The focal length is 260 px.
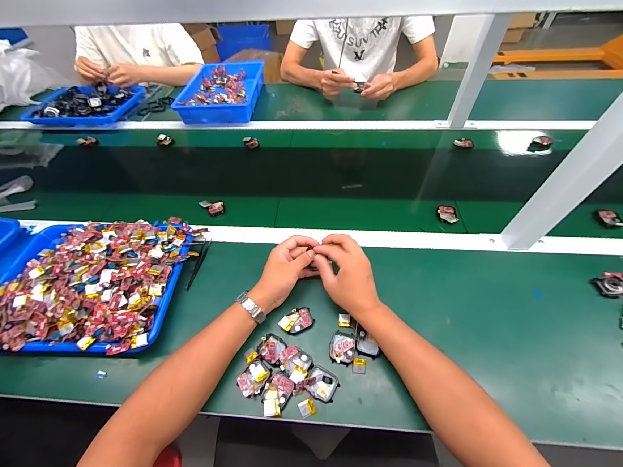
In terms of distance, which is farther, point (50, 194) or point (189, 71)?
point (189, 71)

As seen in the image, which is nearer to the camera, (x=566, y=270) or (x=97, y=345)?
(x=97, y=345)

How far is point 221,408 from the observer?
1.225 ft

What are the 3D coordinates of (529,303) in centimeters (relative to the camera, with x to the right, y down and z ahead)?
(36.1, 11.6, 43.3)

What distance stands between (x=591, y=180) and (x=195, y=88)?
1049mm

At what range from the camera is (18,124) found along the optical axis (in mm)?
850

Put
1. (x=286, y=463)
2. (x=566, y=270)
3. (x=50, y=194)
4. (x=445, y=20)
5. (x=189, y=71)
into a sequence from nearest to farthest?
(x=566, y=270)
(x=286, y=463)
(x=50, y=194)
(x=189, y=71)
(x=445, y=20)

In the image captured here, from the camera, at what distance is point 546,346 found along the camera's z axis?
1.310 ft

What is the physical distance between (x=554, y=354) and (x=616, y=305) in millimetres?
153

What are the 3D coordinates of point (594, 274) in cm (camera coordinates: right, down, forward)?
(50.0, 7.2, 46.0)

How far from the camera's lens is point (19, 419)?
49.4 cm

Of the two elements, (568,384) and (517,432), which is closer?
(517,432)

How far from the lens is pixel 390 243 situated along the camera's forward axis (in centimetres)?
53.3

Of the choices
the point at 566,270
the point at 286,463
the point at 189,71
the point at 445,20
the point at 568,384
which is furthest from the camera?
the point at 445,20

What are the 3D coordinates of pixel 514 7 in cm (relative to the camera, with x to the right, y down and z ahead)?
(20.5, -22.8, 26.4)

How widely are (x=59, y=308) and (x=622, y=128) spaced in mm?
807

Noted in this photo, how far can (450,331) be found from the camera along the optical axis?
1.383 ft

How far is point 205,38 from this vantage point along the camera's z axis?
2090 millimetres

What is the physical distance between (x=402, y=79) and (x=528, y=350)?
81.6cm

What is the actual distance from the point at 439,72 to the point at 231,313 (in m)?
2.735

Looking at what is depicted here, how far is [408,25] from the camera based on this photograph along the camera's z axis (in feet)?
2.928

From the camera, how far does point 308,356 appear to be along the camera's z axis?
402 mm

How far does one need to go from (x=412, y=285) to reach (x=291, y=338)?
23.4 cm
